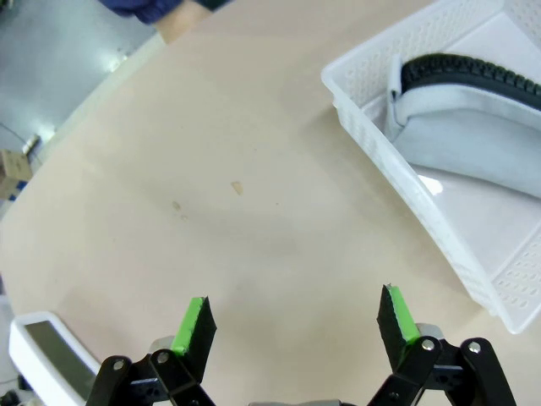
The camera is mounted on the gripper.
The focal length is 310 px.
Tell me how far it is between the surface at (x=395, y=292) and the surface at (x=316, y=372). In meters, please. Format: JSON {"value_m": 0.149}
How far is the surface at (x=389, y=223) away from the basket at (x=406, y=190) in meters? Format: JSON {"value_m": 0.060}
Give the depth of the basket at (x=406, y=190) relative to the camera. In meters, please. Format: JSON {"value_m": 0.181}
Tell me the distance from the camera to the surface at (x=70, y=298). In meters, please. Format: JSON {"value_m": 0.284}
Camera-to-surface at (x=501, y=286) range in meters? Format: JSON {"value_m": 0.192}
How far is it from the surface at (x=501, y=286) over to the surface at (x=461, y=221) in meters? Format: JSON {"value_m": 0.066}
